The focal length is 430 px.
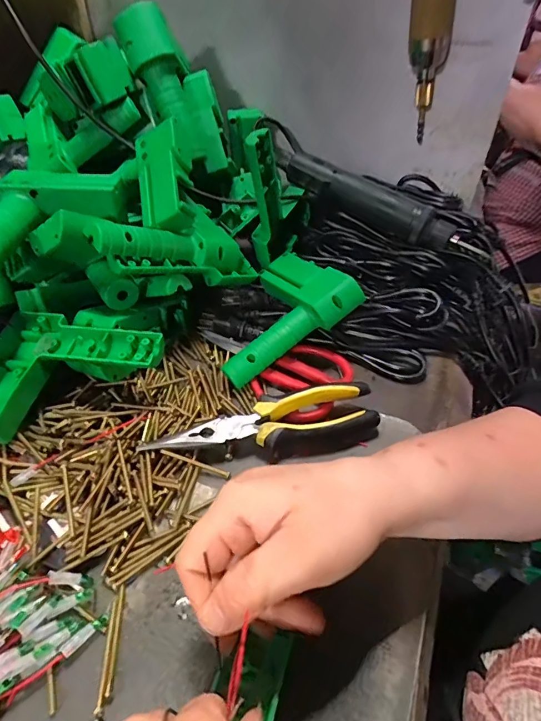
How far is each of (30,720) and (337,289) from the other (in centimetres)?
36.7

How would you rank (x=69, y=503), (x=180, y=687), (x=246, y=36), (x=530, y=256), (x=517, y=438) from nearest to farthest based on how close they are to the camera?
(x=180, y=687)
(x=517, y=438)
(x=69, y=503)
(x=246, y=36)
(x=530, y=256)

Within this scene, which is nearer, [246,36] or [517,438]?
[517,438]

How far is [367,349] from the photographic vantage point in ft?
1.453

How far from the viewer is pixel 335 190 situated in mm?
510

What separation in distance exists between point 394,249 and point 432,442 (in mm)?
328

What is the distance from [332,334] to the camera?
1.470 ft

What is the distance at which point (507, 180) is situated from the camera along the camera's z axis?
45.70 inches

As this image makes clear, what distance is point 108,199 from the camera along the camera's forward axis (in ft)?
1.318

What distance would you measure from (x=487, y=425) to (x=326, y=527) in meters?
0.146

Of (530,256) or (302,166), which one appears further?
(530,256)

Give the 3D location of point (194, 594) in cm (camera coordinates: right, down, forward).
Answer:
(-3.6, 10.9, 20.0)

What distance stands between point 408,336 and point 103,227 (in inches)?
12.26

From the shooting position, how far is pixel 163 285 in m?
0.406

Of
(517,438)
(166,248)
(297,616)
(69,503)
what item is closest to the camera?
(297,616)

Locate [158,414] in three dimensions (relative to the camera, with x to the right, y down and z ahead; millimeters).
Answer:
(-95, 46, 366)

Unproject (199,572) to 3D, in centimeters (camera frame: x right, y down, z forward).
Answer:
(-3.4, 10.0, 20.1)

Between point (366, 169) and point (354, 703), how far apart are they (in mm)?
615

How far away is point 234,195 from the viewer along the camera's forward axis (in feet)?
1.746

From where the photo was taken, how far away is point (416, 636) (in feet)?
0.832

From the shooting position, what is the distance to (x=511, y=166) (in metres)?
1.165

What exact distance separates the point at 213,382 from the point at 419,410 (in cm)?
19.4

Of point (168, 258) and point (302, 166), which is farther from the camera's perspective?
point (302, 166)
